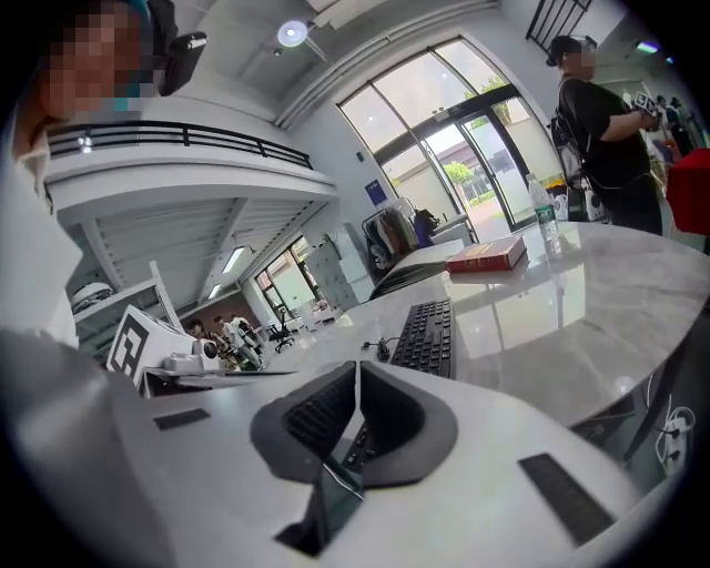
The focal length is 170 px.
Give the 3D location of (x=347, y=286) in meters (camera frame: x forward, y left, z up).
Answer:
(3.622, 0.183, -0.170)

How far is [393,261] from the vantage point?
117.75 inches

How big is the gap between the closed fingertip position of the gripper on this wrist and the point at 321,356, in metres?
0.516

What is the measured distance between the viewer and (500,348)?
0.217 meters

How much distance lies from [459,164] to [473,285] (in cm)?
350.6

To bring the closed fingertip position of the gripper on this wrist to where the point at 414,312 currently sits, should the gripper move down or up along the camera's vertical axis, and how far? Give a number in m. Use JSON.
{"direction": "down", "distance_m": 0.046}

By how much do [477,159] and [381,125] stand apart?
211.2cm

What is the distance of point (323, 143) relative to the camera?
3168 mm

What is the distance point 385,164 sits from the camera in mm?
3161

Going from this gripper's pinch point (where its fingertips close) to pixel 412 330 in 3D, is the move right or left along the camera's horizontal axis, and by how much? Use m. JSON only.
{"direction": "right", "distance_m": 0.145}

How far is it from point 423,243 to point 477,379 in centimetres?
278.6

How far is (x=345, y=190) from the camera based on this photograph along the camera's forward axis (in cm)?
334.9

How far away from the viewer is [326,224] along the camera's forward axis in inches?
149.64

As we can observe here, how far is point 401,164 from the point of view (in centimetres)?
303.4

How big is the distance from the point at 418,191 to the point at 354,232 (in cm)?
158.6

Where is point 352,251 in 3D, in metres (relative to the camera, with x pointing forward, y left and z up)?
(3.351, 0.080, 0.560)

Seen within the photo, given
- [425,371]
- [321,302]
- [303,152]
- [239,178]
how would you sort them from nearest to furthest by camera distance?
1. [425,371]
2. [239,178]
3. [303,152]
4. [321,302]

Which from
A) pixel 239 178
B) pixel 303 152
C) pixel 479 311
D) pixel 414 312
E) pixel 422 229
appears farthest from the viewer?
pixel 303 152

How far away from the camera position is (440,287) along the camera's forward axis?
57.2cm

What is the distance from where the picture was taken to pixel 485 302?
13.84 inches

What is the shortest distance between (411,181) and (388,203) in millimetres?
711

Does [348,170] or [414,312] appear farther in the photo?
[348,170]

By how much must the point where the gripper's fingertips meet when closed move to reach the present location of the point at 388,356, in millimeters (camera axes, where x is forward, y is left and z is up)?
(258, -83, -127)

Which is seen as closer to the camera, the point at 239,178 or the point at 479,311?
the point at 479,311

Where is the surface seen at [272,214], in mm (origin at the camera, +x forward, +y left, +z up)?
(3233, 1787, 1372)

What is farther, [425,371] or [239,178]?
[239,178]

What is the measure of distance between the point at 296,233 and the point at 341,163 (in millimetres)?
2169
